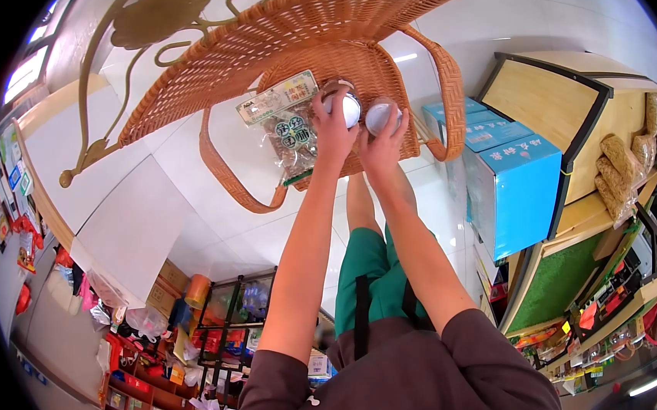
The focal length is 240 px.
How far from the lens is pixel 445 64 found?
1.017ft

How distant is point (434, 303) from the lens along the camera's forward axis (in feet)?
0.982

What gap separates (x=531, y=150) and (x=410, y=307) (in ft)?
1.666

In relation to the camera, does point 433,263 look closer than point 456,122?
Yes

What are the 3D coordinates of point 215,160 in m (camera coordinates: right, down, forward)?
(-0.240, -0.097, 0.455)

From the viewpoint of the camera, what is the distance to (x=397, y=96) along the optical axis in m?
0.555

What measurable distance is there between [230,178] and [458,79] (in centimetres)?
50.5

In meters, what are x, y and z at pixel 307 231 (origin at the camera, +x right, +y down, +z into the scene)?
(-0.030, 0.038, 0.338)

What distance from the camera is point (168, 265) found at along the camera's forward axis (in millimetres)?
1804

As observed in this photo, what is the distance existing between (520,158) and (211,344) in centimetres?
206.1

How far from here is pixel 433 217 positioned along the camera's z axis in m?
1.585

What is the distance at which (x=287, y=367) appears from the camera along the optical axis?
0.720ft

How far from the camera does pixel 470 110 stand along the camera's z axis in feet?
2.541

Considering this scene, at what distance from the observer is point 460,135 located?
1.366 ft

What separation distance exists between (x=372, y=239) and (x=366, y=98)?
1.375 ft

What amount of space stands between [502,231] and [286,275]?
611 millimetres

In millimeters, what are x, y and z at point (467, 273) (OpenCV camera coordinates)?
(1234, 603, 1788)

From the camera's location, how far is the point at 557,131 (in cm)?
42.3

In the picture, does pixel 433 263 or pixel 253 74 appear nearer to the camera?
pixel 433 263

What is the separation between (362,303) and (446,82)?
52.6 cm
